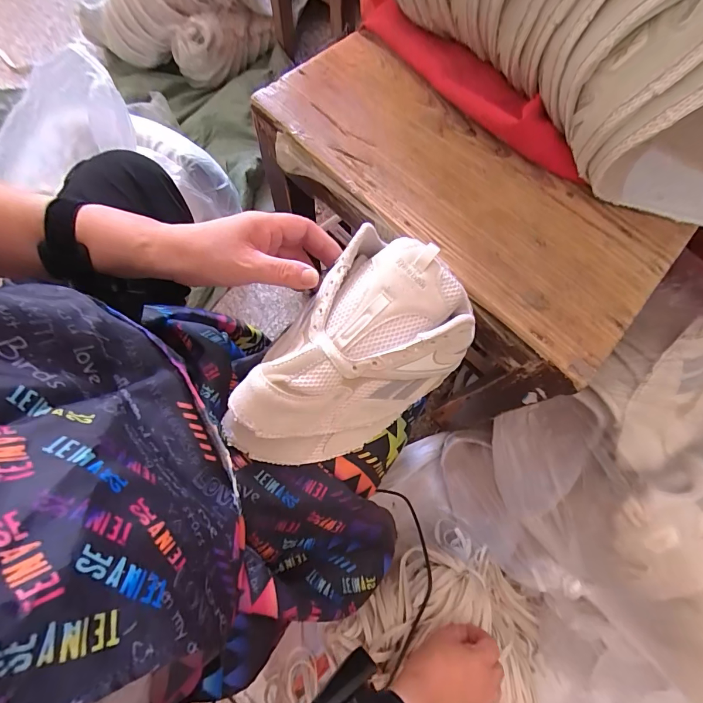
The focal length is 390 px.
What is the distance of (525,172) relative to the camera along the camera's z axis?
38.9 centimetres

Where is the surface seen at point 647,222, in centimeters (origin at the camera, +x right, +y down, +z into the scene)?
(28.7, -12.5, 37.4)

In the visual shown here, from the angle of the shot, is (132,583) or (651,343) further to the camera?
(651,343)

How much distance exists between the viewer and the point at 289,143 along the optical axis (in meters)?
0.397

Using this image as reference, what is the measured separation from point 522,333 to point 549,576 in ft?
1.235

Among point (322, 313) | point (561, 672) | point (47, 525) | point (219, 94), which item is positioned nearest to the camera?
point (47, 525)

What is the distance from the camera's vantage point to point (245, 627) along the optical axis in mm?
308

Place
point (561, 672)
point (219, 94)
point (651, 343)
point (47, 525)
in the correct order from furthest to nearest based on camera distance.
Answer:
point (219, 94), point (561, 672), point (651, 343), point (47, 525)

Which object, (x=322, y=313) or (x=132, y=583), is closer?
(x=132, y=583)

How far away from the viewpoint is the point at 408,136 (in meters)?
0.396

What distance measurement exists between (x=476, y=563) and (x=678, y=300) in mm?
459

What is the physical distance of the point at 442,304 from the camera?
1.010 ft

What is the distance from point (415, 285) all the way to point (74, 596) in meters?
0.262

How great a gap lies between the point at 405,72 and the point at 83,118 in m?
0.600

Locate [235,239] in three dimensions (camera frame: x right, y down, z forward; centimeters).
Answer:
(-9.3, -9.0, 30.8)

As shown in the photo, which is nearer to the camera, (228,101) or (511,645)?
(511,645)

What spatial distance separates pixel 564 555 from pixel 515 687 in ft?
0.615

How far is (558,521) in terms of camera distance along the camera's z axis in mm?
493

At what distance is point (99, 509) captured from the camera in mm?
172

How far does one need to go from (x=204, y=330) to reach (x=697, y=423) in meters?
0.521

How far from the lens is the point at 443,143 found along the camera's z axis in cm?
39.2

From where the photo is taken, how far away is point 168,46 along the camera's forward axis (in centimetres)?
79.4

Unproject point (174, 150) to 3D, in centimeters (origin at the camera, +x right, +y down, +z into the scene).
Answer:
(-32.4, -36.9, 70.7)
